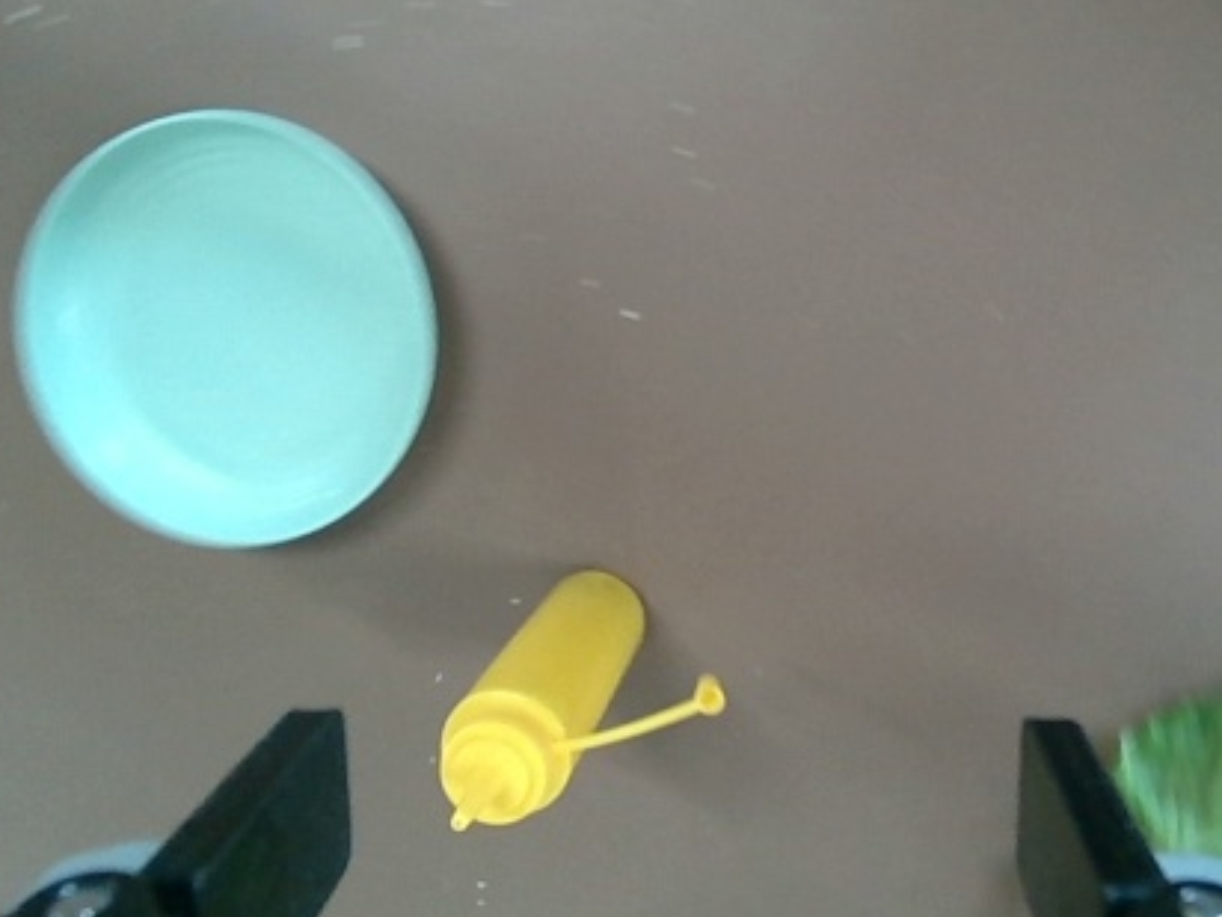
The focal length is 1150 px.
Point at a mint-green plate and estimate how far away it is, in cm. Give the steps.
Location: (223, 292)
Opposite edges: (225, 111), (225, 544)
Size in the image = 544 − 111 = 433 px
Real size ≈ 19.9 cm
Distance = focal length × real size / size in the image = 1150 × 19.9 / 433 = 52.9 cm
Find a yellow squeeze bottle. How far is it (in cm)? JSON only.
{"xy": [520, 728], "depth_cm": 39.6}
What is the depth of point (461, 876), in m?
0.57
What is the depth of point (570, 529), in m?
0.54
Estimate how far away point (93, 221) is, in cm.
53.2
